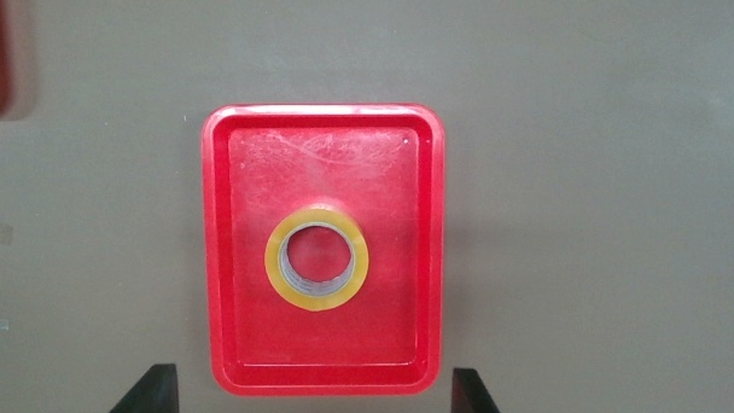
**Question:** How much left-right adjustment before the fingers are lined up with the tape? (in cm) Leave out the unit. Positive means right.
**Answer:** -2.6

**Question:** Check whether the tray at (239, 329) sits less than 20 cm away from the jaw tips.
**Answer:** no

**Question:** Would moving the gripper 20 cm in its pointing direction leave it still before the tape?
**Answer:** yes

